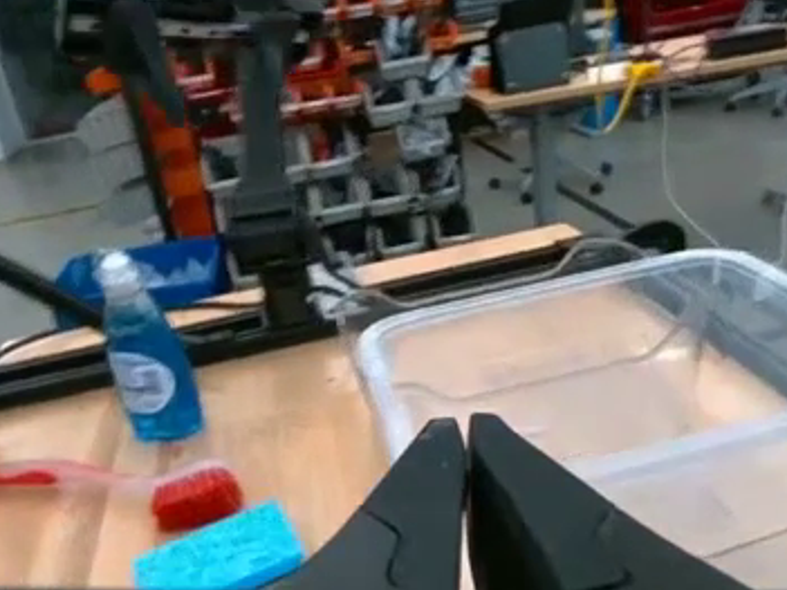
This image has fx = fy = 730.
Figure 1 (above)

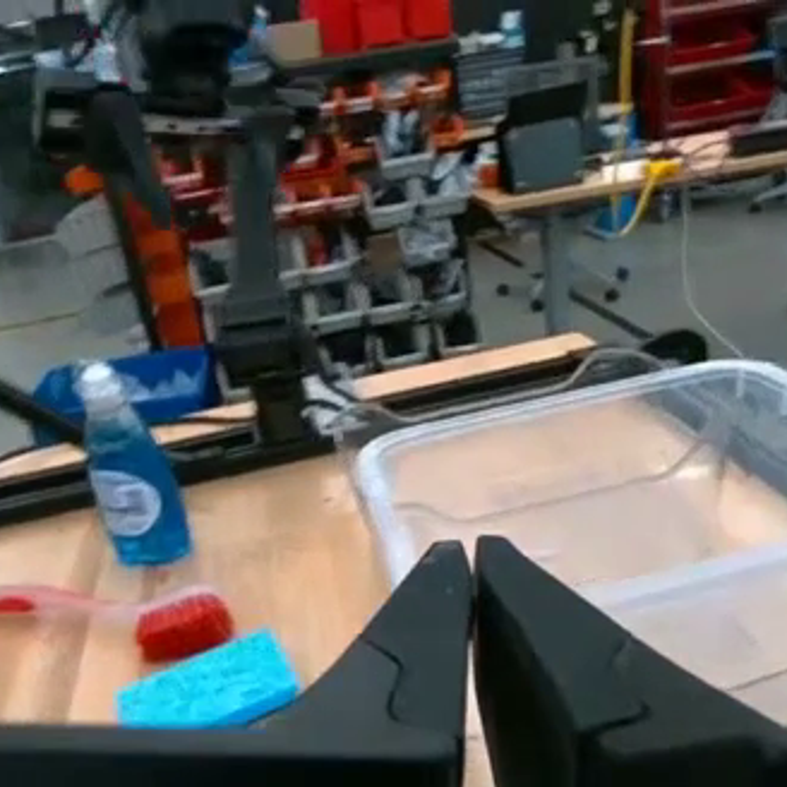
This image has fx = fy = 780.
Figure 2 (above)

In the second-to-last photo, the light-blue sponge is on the left.
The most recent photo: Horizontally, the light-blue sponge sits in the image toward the left.
